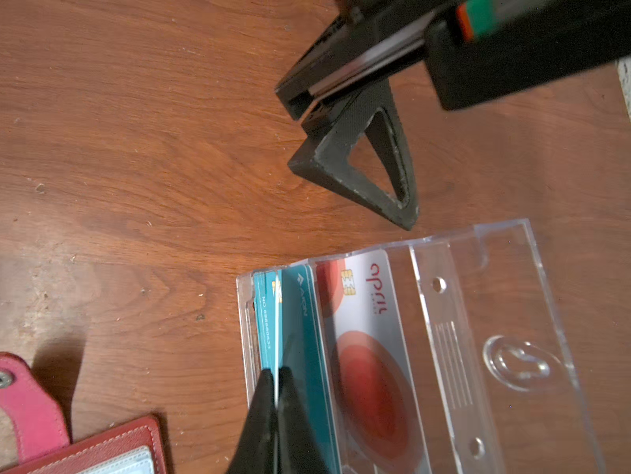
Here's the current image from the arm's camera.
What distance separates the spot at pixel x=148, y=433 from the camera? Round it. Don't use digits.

Thirteen centimetres.

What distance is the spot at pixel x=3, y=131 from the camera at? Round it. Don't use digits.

Thirteen centimetres.

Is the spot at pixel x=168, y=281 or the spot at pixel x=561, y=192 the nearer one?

The spot at pixel x=168, y=281.

